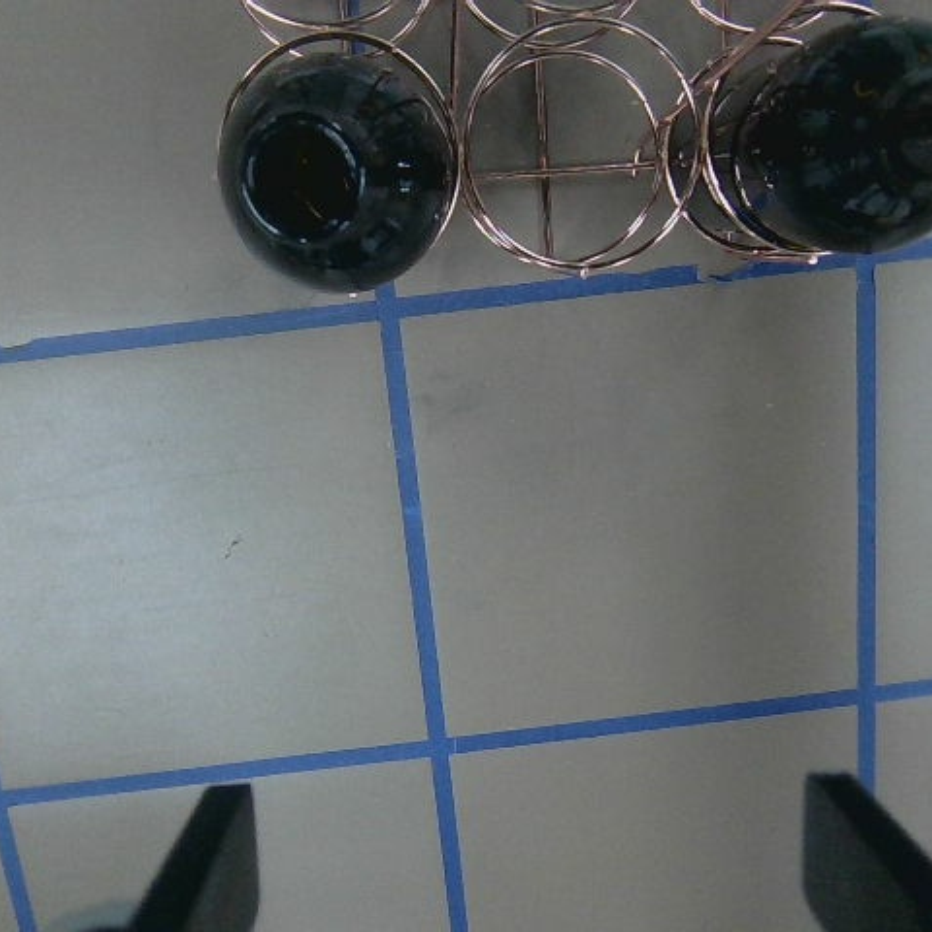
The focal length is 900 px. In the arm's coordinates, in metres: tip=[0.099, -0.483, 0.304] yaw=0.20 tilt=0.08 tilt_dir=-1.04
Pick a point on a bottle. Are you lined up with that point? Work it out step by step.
Bottle: at (338, 156)
Spot straight below the gripper: (466, 481)
Gap right in the picture ~ -0.033 m
Gap up in the picture ~ 0.117 m
Picture right, in the arm's axes = (cos(yaw), sin(yaw)) = (cos(0.20), sin(0.20)) = (0.980, 0.199)
Picture up, in the arm's axes = (-sin(yaw), cos(yaw)) = (-0.199, 0.980)
Move = gap right * picture right + gap up * picture up = -0.033 * (0.980, 0.199) + 0.117 * (-0.199, 0.980) = (-0.056, 0.108) m
Target = tip + move = (0.099, -0.483) + (-0.056, 0.108) = (0.043, -0.375) m
Length of the move = sqrt((-0.056)**2 + 0.108**2) = 0.122 m
Lined up (within 0.02 m)? 0.122 >= 0.02, so no
